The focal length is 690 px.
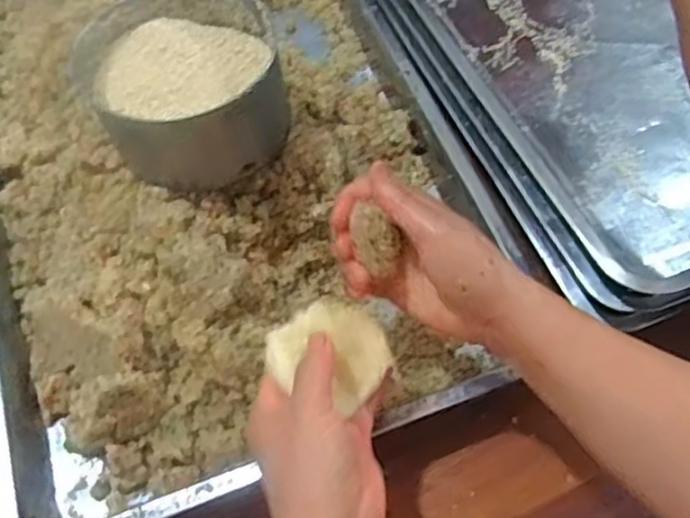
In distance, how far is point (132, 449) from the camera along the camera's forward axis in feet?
1.596

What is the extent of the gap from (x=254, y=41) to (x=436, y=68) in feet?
0.550

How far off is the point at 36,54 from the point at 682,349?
2.013 ft

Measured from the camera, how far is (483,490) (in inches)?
18.97

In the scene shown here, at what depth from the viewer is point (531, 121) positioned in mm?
597

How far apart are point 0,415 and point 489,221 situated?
375 millimetres

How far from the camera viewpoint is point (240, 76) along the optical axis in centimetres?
53.1

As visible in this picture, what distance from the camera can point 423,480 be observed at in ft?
1.599

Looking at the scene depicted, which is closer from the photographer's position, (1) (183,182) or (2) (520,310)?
(2) (520,310)

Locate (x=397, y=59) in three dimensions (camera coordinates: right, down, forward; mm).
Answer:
(52, -186, 655)

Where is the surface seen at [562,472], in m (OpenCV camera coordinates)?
(0.158, 0.154, 0.486)

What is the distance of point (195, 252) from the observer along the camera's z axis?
0.479 meters

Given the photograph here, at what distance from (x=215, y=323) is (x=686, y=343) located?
389 millimetres

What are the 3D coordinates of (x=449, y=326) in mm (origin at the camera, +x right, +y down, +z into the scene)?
(67, 42, 427)

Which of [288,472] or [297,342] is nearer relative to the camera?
[288,472]

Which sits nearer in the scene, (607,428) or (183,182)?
(607,428)

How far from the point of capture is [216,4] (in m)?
0.542

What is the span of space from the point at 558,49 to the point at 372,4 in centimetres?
18.9

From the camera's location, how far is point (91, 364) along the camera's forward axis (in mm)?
491

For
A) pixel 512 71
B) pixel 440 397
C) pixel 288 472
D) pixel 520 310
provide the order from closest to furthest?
pixel 288 472 → pixel 520 310 → pixel 440 397 → pixel 512 71

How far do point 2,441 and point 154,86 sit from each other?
26.8cm

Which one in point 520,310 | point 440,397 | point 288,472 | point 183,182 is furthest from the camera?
point 183,182

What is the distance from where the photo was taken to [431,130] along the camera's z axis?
611 millimetres
